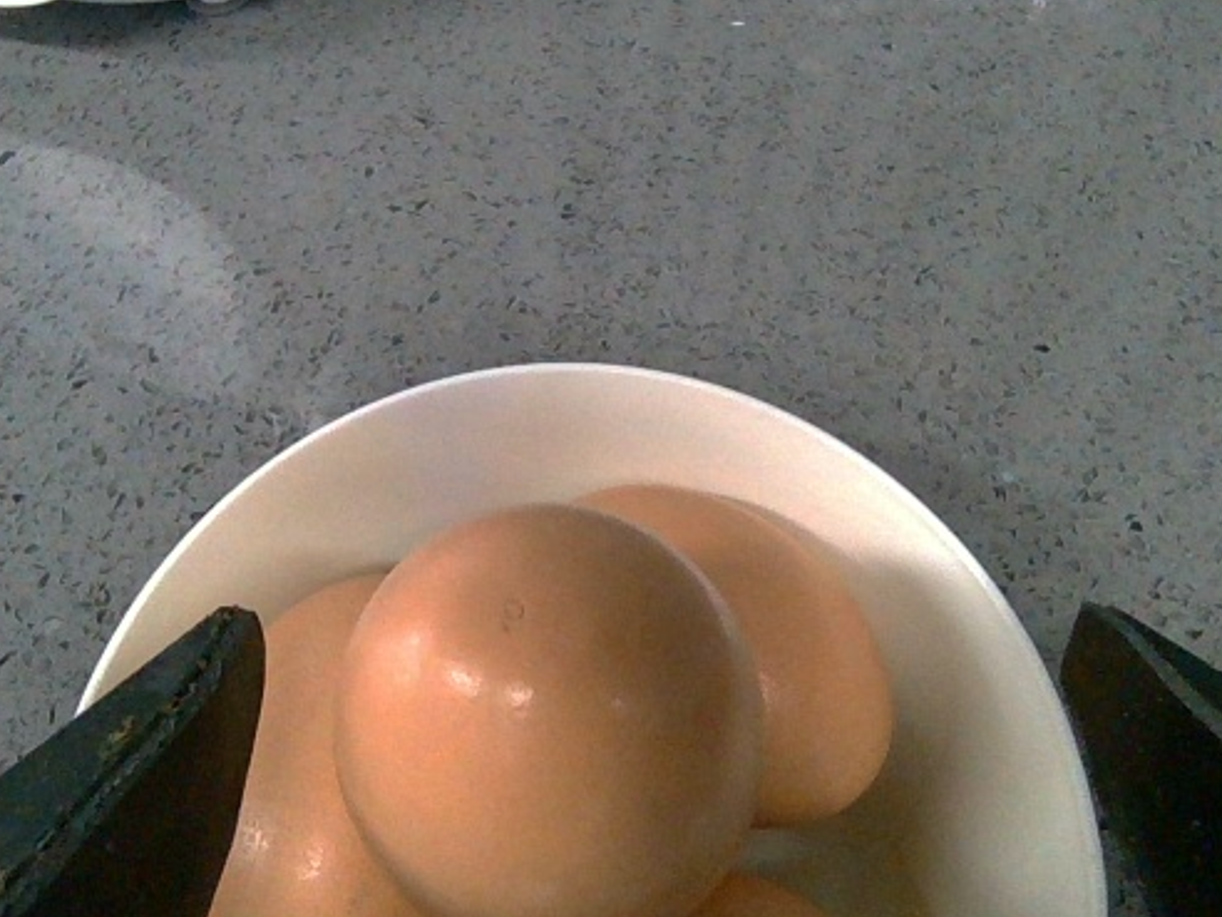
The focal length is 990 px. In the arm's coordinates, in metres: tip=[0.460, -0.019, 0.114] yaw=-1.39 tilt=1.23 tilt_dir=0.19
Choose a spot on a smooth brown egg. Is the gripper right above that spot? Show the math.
Smooth brown egg: at (547, 724)
Where the gripper would land: (641, 637)
Gap right in the image ≈ -0.009 m
Gap up in the image ≈ -0.014 m
Image right, in the arm's axes = (cos(yaw), sin(yaw)) = (cos(-1.39), sin(-1.39)) = (0.180, -0.984)
Image up, in the arm's axes = (-sin(yaw), cos(yaw)) = (0.984, 0.180)
Move = gap right × image right + gap up × image up = -0.009 × (0.180, -0.984) + (-0.014) × (0.984, 0.180) = (-0.015, 0.006) m
New position = tip + move = (0.460, -0.019) + (-0.015, 0.006) = (0.445, -0.013) m
Distance to move = √((-0.015)² + 0.006²) = 0.016 m
Lined up (within 0.02 m)? 0.016 < 0.02, so yes
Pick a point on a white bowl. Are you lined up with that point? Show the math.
White bowl: at (962, 873)
Where the gripper would land: (641, 637)
Gap right in the image ≈ 0.039 m
Gap up in the image ≈ -0.013 m
Image right, in the arm's axes = (cos(yaw), sin(yaw)) = (cos(-1.39), sin(-1.39)) = (0.180, -0.984)
Image up, in the arm's axes = (-sin(yaw), cos(yaw)) = (0.984, 0.180)
Move = gap right × image right + gap up × image up = 0.039 × (0.180, -0.984) + (-0.013) × (0.984, 0.180) = (-0.006, -0.041) m
New position = tip + move = (0.460, -0.019) + (-0.006, -0.041) = (0.454, -0.060) m
Distance to move = √((-0.006)² + (-0.041)²) = 0.041 m
Lined up (within 0.02 m)? 0.041 ≥ 0.02, so no
